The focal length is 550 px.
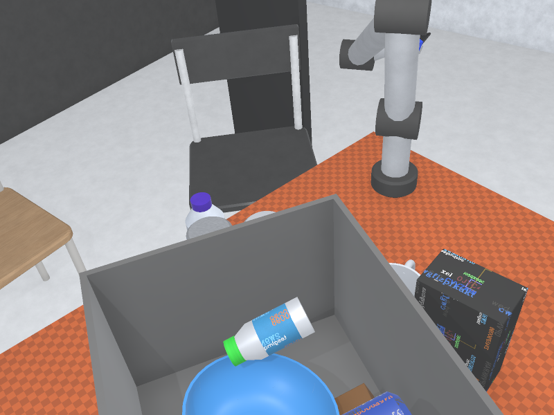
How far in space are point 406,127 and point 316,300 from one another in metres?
0.325

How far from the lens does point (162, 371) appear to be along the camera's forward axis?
0.717m

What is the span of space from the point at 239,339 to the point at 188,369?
0.184m

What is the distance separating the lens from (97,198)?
2.558m

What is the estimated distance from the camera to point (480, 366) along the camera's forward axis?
0.621m

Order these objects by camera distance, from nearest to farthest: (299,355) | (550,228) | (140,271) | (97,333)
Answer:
(97,333) → (140,271) → (299,355) → (550,228)

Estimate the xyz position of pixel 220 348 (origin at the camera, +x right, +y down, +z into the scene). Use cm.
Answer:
(-7.6, 19.0, 73.4)

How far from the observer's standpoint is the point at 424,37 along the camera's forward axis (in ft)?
4.106

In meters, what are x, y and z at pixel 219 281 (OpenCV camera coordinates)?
(-0.069, 0.089, 0.654)

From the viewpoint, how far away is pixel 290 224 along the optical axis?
639 mm

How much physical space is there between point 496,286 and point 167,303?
0.373 m

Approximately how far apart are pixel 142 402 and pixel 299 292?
24.5 cm

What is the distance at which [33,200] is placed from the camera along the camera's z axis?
258.2 centimetres

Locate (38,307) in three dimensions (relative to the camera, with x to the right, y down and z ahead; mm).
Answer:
(-907, 380, 2080)

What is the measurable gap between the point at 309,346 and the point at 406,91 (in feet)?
1.311

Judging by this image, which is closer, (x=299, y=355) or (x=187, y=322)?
(x=187, y=322)

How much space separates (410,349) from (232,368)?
0.197 meters

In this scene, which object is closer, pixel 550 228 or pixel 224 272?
pixel 224 272

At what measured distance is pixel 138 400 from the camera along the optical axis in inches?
27.39

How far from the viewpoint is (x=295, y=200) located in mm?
983

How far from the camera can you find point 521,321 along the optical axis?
0.752m

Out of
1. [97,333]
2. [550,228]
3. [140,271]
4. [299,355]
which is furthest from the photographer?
[550,228]
